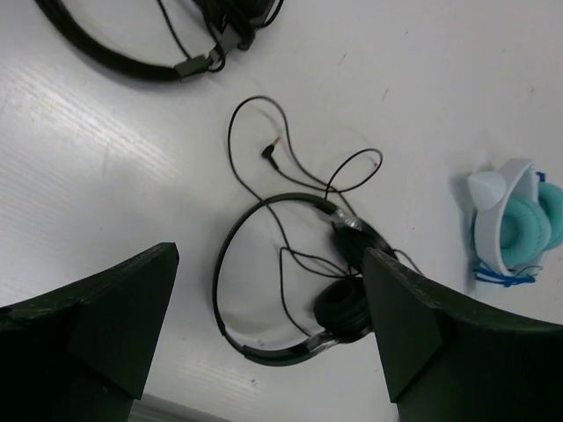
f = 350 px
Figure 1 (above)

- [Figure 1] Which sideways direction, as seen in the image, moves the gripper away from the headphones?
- Left.
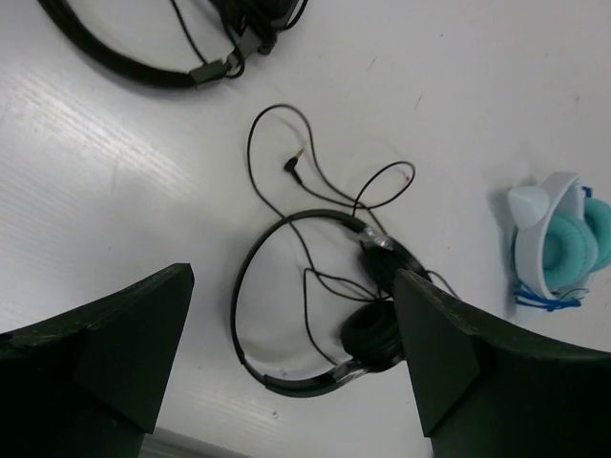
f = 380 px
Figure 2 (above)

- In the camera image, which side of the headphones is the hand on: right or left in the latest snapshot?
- Left.
